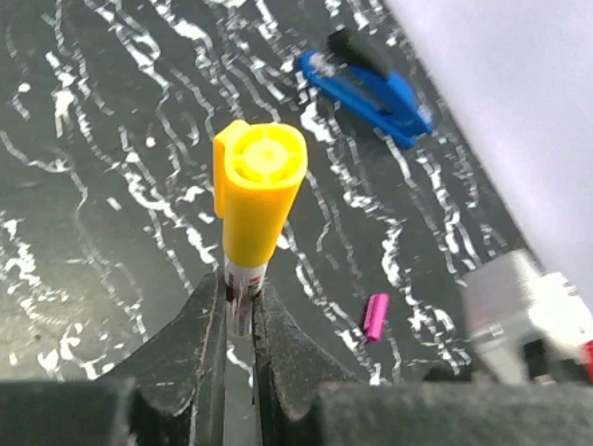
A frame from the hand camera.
Of the point at 52,316 and the point at 102,114, which one is farther from the camera? The farther one is the point at 102,114.
Which one is more distant from the lens: the point at 210,311 or the point at 499,170? The point at 499,170, I'd say.
Could you estimate how far the point at 416,268 is from the camera? Answer in millimeters. Roughly 509 mm from the viewpoint.
how far apart the point at 499,170 and the point at 102,114
Answer in millimeters. I'd say 512 mm.
